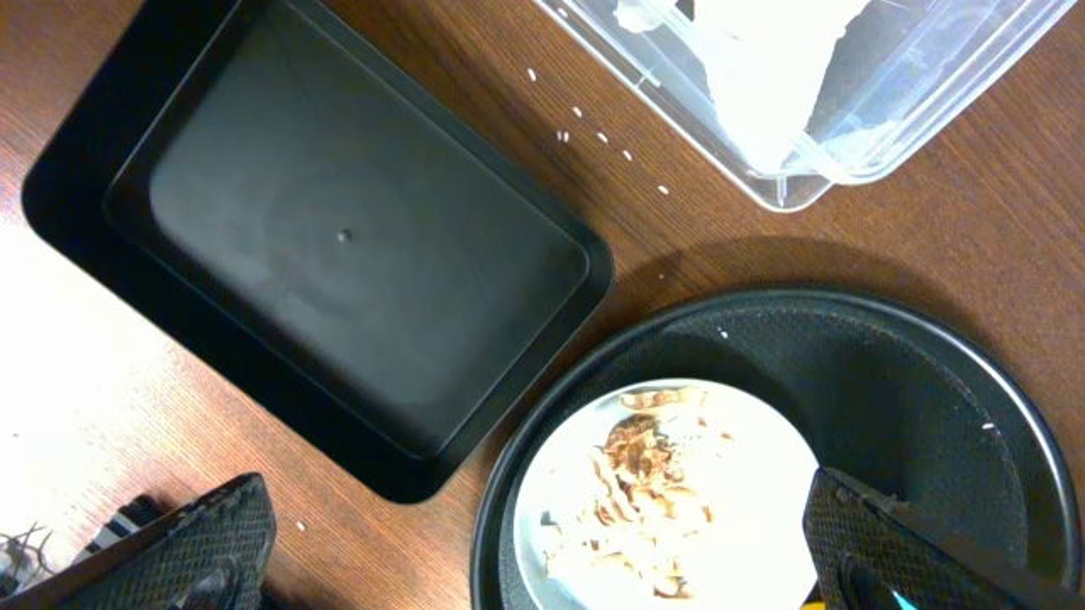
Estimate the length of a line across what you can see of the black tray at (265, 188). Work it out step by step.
True size ≈ 28.0 cm
Edges: (106, 63), (528, 385)
Size in pixels = sqrt((528 - 106)^2 + (385 - 63)^2) = 531 px
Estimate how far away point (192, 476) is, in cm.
34.7
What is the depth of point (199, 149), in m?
0.32
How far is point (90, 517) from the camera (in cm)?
35.1
